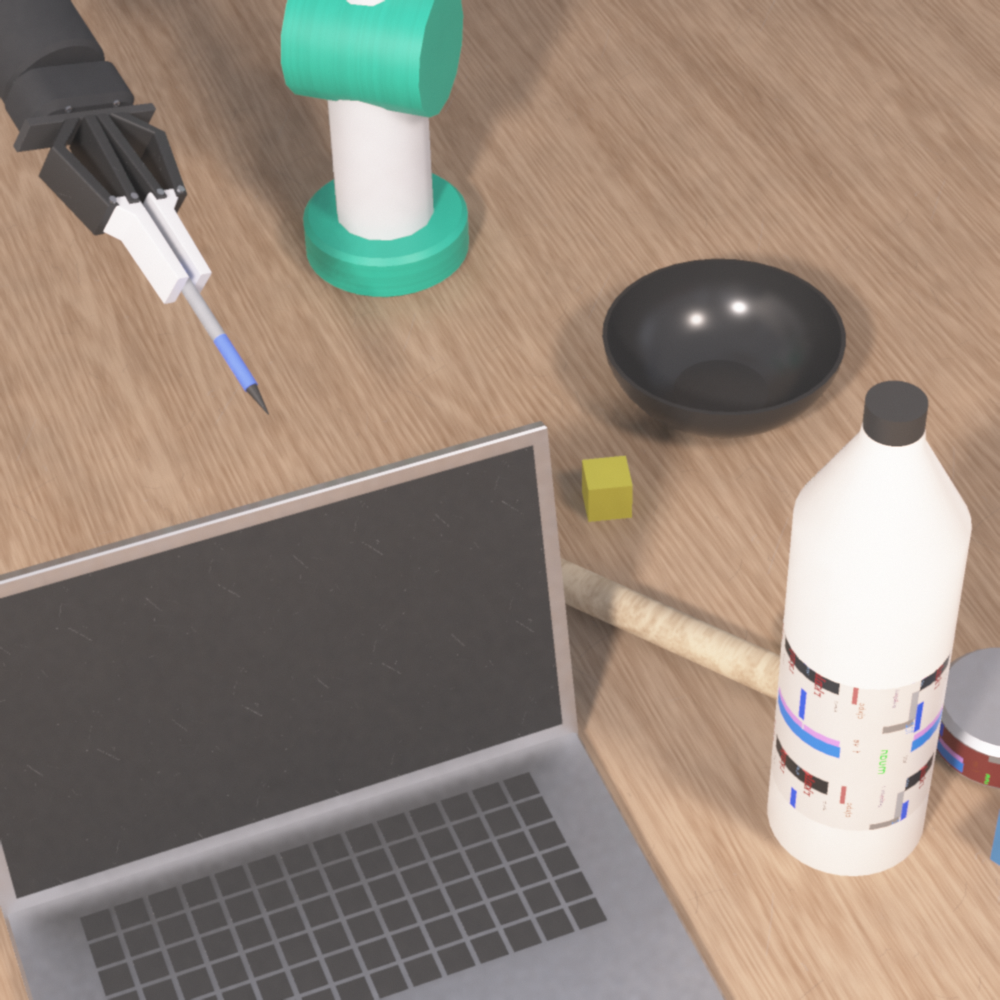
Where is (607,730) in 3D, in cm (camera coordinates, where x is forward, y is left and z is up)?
(139.7, -6.3, -13.5)

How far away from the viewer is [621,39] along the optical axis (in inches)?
75.64

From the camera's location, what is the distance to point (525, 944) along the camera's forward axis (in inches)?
50.14

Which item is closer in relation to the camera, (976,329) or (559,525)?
(559,525)

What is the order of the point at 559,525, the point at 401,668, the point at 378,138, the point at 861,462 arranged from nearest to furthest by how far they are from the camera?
the point at 861,462 → the point at 401,668 → the point at 559,525 → the point at 378,138

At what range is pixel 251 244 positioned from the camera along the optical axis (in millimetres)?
1738

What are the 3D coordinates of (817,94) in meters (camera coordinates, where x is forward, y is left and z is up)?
(1.859, -0.247, 0.316)

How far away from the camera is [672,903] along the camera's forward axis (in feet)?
4.245

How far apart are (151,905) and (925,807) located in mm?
428

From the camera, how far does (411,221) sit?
5.505 feet

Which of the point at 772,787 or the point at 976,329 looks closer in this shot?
the point at 772,787

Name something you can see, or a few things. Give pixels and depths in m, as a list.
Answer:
- pen (222, 342): 1.369 m
- bottle (867, 643): 1.187 m

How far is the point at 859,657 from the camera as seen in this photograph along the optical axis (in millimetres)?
1196

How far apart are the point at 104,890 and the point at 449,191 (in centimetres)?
62.8

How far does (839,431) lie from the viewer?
1579mm

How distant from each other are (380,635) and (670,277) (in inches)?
17.24

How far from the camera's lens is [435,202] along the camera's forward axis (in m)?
1.712

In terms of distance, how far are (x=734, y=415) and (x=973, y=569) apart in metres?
0.177
